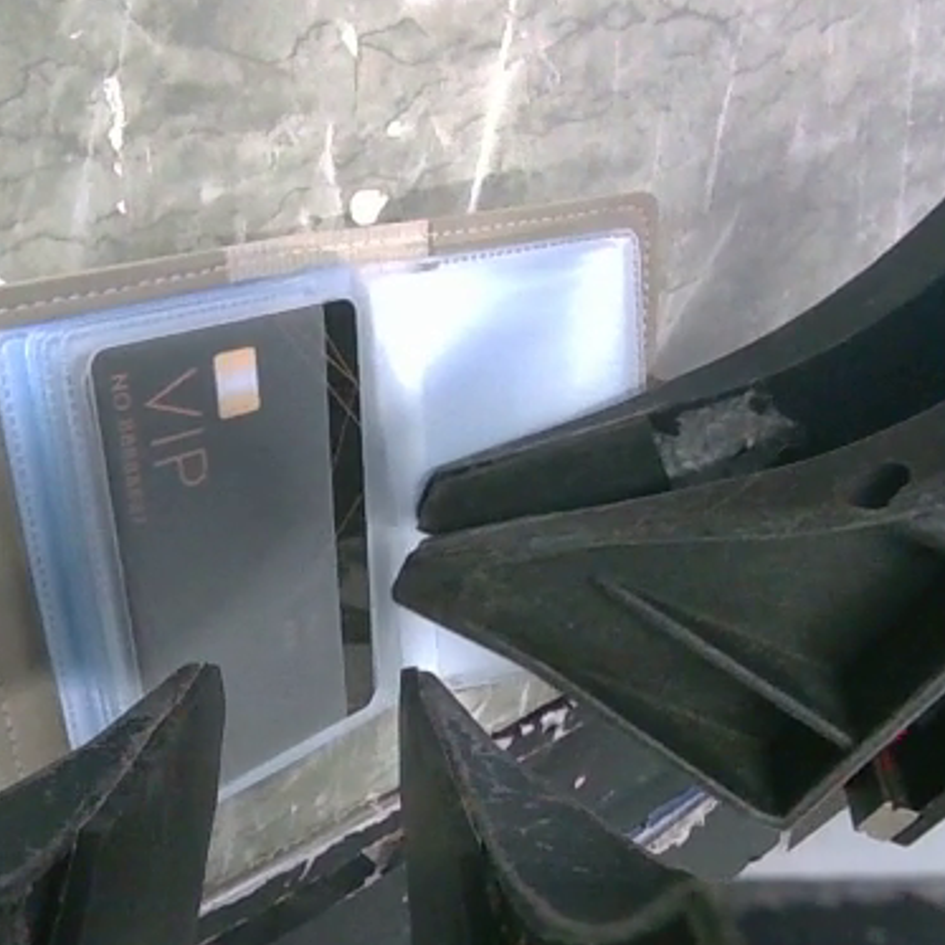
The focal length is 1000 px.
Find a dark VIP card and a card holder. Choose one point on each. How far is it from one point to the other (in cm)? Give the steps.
Dark VIP card: at (229, 421), depth ~ 17.0 cm
Card holder: at (150, 497), depth ~ 16.6 cm
Offset in the image plane ~ 1.8 cm
Depth offset = 17.0 - 16.6 = 0.4 cm
Total distance = sqrt(offset in the image plane**2 + depth offset**2) = sqrt(1.8**2 + 0.4**2) = 1.8 cm
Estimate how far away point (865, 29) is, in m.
0.266
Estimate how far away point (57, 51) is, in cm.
15.0
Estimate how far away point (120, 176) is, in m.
0.161
